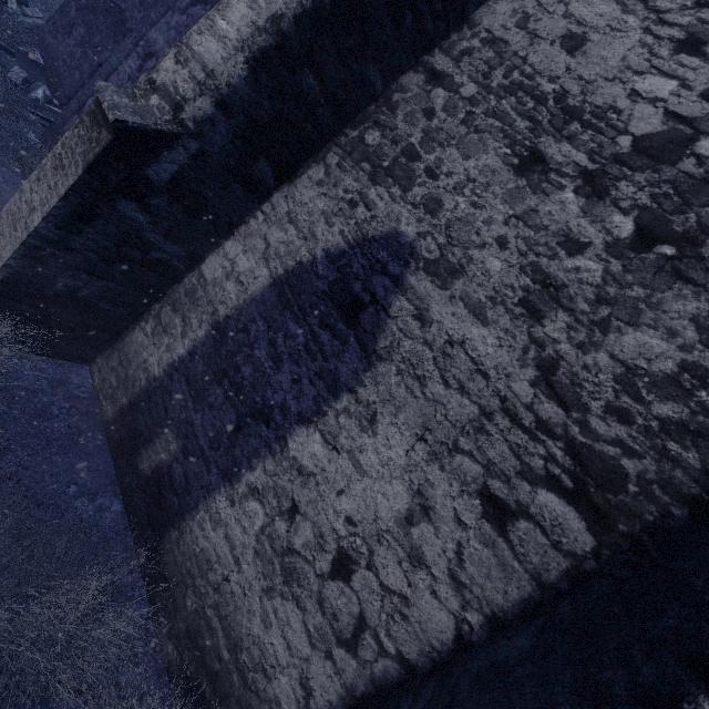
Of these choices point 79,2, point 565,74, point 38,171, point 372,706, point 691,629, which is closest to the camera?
point 691,629

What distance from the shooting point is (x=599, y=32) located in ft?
8.27

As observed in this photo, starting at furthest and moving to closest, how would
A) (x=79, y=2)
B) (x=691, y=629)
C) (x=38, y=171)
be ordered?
1. (x=79, y=2)
2. (x=38, y=171)
3. (x=691, y=629)

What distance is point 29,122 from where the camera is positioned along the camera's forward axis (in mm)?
6160

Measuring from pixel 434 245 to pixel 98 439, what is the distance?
3520mm

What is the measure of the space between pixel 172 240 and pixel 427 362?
2.56m

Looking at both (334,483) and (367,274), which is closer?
(334,483)

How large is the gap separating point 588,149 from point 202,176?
114 inches

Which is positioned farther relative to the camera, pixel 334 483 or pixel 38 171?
pixel 38 171

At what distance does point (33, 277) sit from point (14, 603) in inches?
90.7

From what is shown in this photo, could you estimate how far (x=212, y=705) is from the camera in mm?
2422

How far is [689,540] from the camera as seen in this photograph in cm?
159

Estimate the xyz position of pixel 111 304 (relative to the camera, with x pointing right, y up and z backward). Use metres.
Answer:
(-2.34, 0.49, -3.42)

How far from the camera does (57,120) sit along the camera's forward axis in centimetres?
566

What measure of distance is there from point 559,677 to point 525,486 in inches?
34.8

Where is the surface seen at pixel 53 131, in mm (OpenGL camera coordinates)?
(-4759, 3532, -5609)

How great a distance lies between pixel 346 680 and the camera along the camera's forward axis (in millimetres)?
2143

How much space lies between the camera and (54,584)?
2.18 m

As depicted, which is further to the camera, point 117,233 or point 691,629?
point 117,233

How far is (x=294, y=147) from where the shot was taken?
3.15 metres

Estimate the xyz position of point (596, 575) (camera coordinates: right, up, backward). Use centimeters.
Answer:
(124, -113, -182)

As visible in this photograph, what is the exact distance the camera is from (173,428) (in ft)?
10.4

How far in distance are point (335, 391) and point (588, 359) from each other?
5.35 feet
